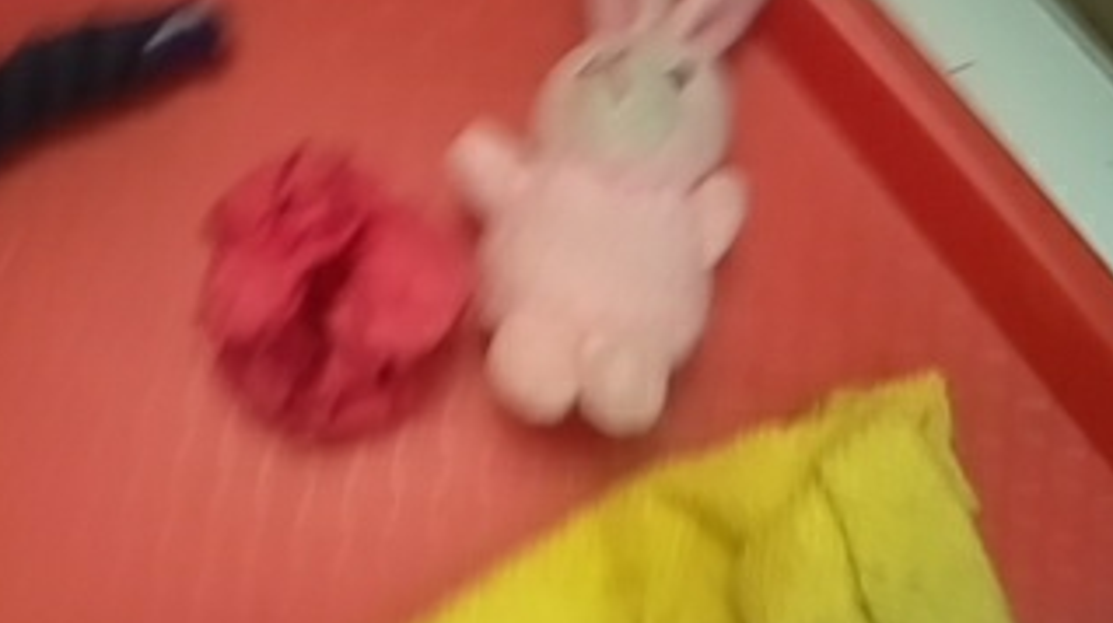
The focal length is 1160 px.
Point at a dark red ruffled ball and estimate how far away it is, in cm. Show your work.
Position in the image: (330, 288)
Edge pixels: (205, 235), (441, 358)
Size in pixels = √((441 − 205)² + (358 − 235)²) = 266 px
Real size ≈ 4.3 cm
Depth = focal length × real size ÷ size in pixels = 1160 × 4.3 ÷ 266 = 18.8 cm
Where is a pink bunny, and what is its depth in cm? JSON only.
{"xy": [610, 197], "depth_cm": 19.4}
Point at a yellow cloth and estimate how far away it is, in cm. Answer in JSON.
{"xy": [708, 617], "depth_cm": 19.3}
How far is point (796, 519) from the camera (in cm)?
17.5
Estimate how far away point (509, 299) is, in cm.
19.2
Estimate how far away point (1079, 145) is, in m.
0.230
